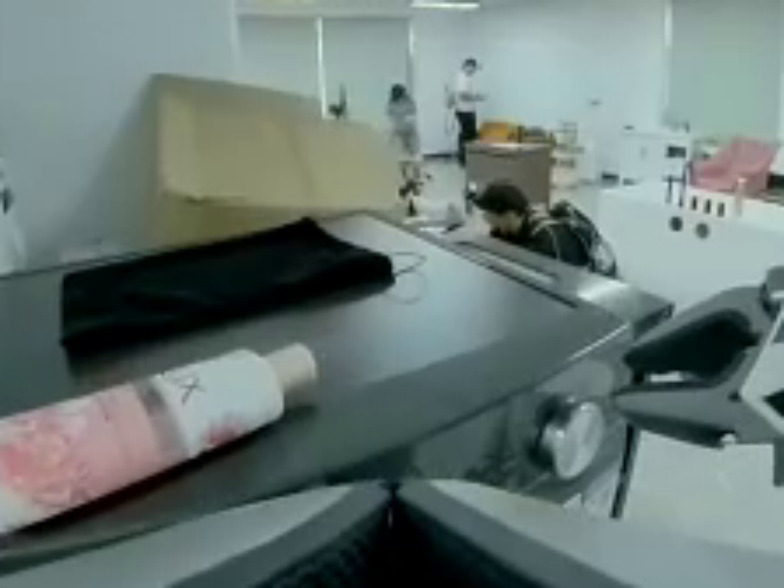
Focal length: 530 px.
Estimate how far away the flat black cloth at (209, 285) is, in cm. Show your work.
Actual size ≈ 34.3 cm
Edges: (65, 318), (368, 249)
Size in the image = √((368 - 65)² + (318 - 249)²) = 311 px
Distance from the camera = focal length · actual size / size in the image = 530 · 34.3 / 311 = 58.5 cm
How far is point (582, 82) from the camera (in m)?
5.71
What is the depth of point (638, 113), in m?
5.50
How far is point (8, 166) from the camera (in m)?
1.31
